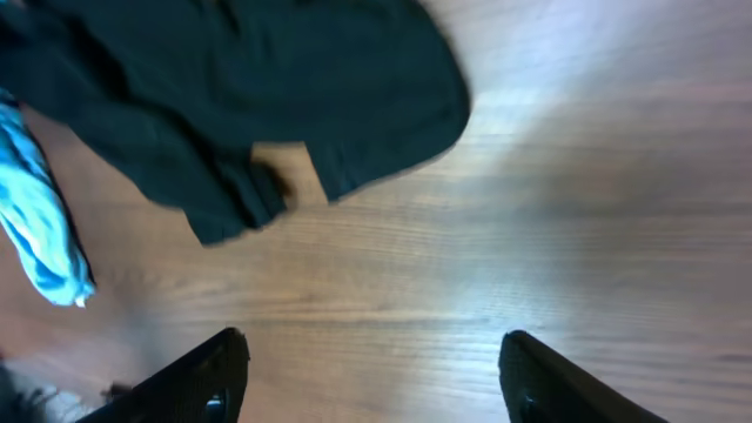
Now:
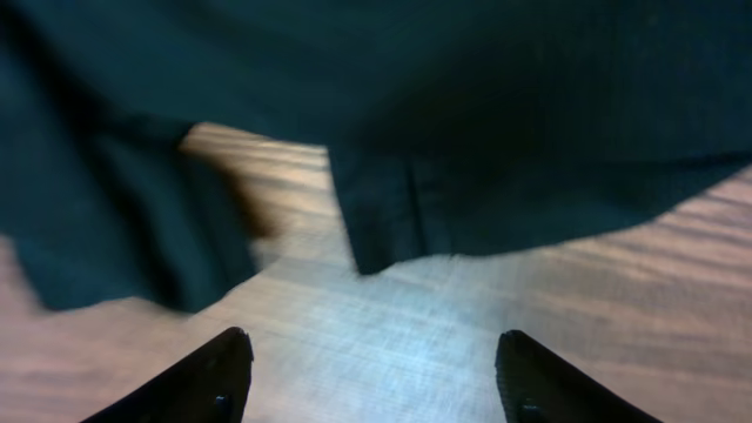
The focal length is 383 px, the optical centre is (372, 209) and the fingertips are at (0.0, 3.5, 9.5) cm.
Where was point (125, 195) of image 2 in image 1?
[226, 183]
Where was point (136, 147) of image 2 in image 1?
[230, 164]
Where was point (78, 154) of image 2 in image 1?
[207, 168]
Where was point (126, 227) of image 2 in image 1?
[228, 196]
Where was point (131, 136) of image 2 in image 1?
[228, 160]
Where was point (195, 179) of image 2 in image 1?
[254, 172]
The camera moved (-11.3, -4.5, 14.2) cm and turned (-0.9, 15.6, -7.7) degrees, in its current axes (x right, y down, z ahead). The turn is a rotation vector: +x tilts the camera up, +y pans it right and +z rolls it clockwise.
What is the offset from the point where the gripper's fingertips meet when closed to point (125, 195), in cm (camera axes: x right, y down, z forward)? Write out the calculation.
In image 1: (226, 183)
Lens distortion: small
Corrected for the turn = (226, 183) rotated by (0.9, -15.6, 7.7) degrees = (95, 142)
Shift in y = 142 − 195 = -53 px
Pixels from centre = 142 − 209 = -67 px
Depth = (focal length × move down − pixels from centre × move ahead) / shift = (383 × (-4.5) − (-67) × 14.2) / (-53) = (-1723.5 − (-951.4)) / (-53) = -772.1 / (-53) = 14.6 cm
Right of the camera ≈ -9.6 cm
Down from the camera ≈ -0.5 cm
Offset = (right, down, depth) − fingertips = (-9.6, -0.5, 14.6) − (0.0, 3.5, 9.5) = (-9.6, -4.0, 5.1) cm
Is that point where the fingertips would close? no
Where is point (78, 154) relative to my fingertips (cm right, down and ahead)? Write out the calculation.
In image 1: (207, 168)
Lens distortion: small
Corrected for the turn = (207, 168) rotated by (0.9, -15.6, 7.7) degrees = (72, 121)
Shift in y = 121 − 154 = -33 px
Pixels from centre = 121 − 209 = -88 px
Depth = (focal length × move down − pixels from centre × move ahead) / shift = (383 × (-4.5) − (-88) × 14.2) / (-33) = (-1723.5 − (-1249.6)) / (-33) = -473.9 / (-33) = 14.4 cm
Right of the camera ≈ -11.3 cm
Down from the camera ≈ -2.1 cm
Offset = (right, down, depth) − fingertips = (-11.3, -2.1, 14.4) − (0.0, 3.5, 9.5) = (-11.3, -5.6, 4.9) cm
Is that point where the fingertips would close? no
